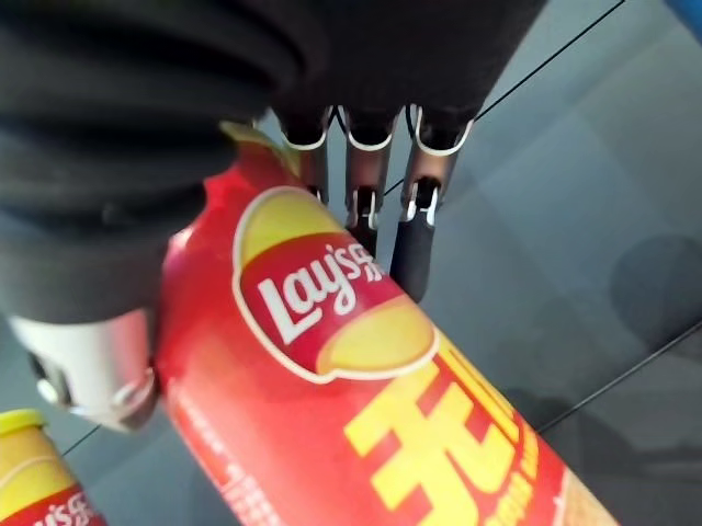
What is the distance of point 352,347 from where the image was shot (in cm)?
7.9

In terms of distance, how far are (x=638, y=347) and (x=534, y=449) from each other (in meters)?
0.199

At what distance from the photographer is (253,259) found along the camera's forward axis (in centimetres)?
7.8

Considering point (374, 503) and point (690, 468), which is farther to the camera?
point (690, 468)

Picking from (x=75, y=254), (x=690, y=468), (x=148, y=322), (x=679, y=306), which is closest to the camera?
(x=75, y=254)

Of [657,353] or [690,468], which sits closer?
[690,468]

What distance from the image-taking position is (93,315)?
0.059 metres

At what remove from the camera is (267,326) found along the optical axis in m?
0.077

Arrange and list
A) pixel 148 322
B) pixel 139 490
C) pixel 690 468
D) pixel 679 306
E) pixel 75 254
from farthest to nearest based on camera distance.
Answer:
pixel 139 490 → pixel 679 306 → pixel 690 468 → pixel 148 322 → pixel 75 254

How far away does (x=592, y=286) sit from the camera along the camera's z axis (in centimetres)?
22.6

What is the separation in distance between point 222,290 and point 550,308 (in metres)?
0.230

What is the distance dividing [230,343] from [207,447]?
23 mm

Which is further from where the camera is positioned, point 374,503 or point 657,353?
point 657,353

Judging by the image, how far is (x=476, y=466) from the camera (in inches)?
2.82

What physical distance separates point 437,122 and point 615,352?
0.214 metres

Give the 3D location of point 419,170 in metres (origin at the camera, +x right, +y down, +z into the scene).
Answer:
(0.029, -0.037, 0.117)

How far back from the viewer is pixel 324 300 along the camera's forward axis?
0.082 meters

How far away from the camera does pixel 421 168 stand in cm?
11.6

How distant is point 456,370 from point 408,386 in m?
0.015

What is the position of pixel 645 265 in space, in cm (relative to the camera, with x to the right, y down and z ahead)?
(19.7, -0.9, 21.9)

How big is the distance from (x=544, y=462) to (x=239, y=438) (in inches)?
2.74

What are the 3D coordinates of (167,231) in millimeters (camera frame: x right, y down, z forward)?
(-26, -8, 55)

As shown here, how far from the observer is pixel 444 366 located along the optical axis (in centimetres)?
8.4
